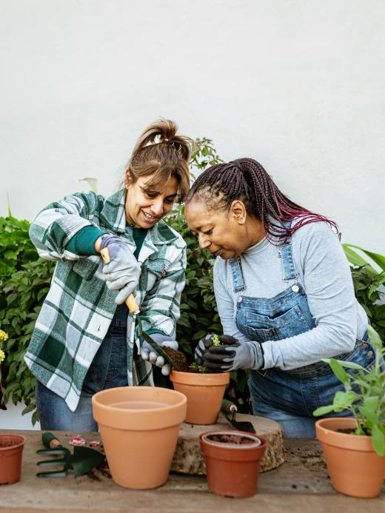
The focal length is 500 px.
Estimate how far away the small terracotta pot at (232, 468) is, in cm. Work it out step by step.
Opposite edges: (232, 430), (232, 497)
Physical size across the line of sight ≈ 13.6 cm
Apparent size = 497 − 430 = 67 px
Distance = focal length × physical size ÷ apparent size = 500 × 13.6 ÷ 67 = 101.5 cm
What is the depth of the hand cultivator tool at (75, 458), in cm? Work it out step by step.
Opposite edges: (36, 453), (103, 454)
Physical size across the line of sight ≈ 14.7 cm
Apparent size = √((103 − 36)² + (454 − 453)²) = 67 px
Distance = focal length × physical size ÷ apparent size = 500 × 14.7 ÷ 67 = 109.7 cm
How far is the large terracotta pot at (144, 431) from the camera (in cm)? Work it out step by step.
Opposite edges: (139, 386), (139, 489)
Physical size across the line of sight ≈ 20.9 cm
Apparent size = 489 − 386 = 103 px
Distance = focal length × physical size ÷ apparent size = 500 × 20.9 ÷ 103 = 101.5 cm
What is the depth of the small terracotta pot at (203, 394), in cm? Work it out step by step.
Opposite edges: (170, 379), (229, 379)
Physical size across the line of sight ≈ 15.4 cm
Apparent size = 229 − 170 = 59 px
Distance = focal length × physical size ÷ apparent size = 500 × 15.4 ÷ 59 = 130.5 cm
